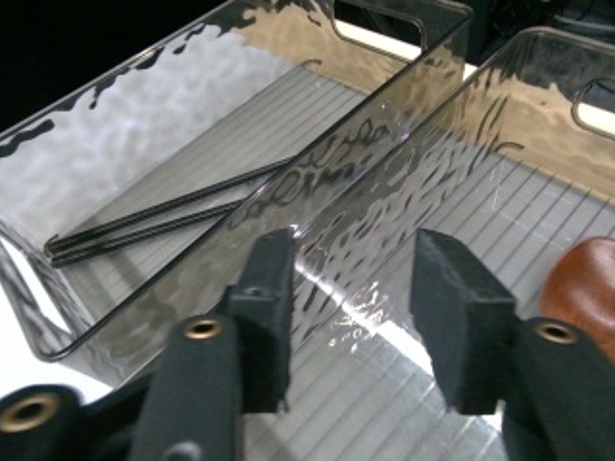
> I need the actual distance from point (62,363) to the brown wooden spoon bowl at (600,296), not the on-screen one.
Around 21.1 cm.
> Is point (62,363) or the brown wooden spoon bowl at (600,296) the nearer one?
It's point (62,363).
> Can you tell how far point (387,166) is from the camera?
I'd say 17.7 cm.
